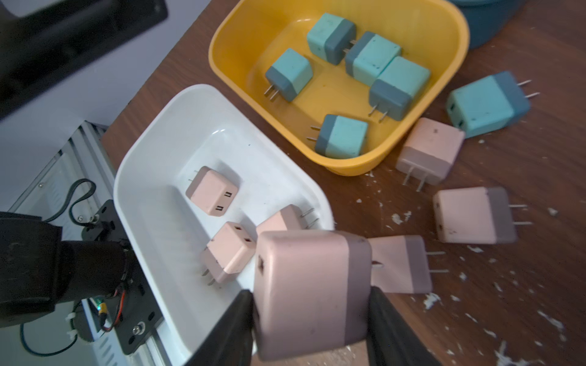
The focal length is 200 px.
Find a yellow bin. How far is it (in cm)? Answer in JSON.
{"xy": [265, 27], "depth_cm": 28.4}
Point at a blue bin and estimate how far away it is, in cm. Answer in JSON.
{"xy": [487, 14], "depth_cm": 17.7}
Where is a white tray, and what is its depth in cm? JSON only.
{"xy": [200, 132], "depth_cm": 27.7}
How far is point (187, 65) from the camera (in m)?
0.37
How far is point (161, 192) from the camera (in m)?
0.27
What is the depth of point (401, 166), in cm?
20.2
